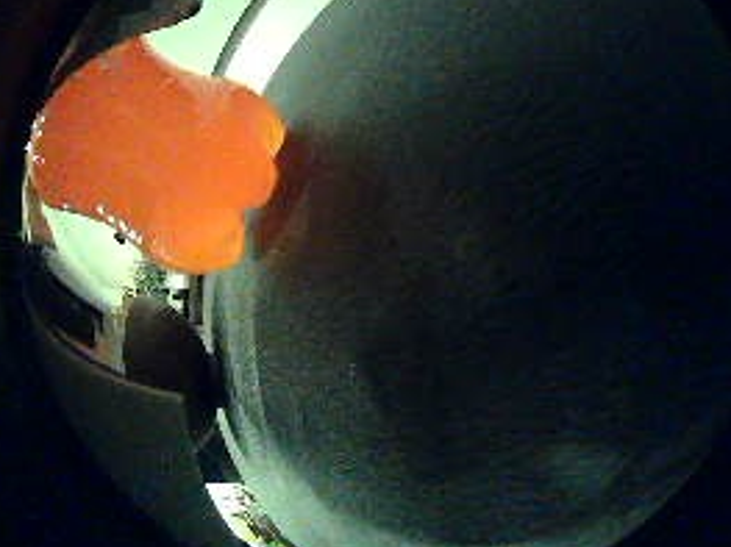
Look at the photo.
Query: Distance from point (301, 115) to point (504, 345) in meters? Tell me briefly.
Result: approx 0.108m
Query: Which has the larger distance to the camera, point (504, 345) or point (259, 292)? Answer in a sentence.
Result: Point (259, 292) is further away.
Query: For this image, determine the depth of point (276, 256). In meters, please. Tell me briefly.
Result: About 0.071m.
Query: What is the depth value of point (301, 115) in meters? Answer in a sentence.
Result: It's 0.077m away.
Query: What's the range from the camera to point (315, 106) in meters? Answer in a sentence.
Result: It's about 0.066m away.
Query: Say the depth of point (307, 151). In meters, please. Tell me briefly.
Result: Somewhere near 0.064m.
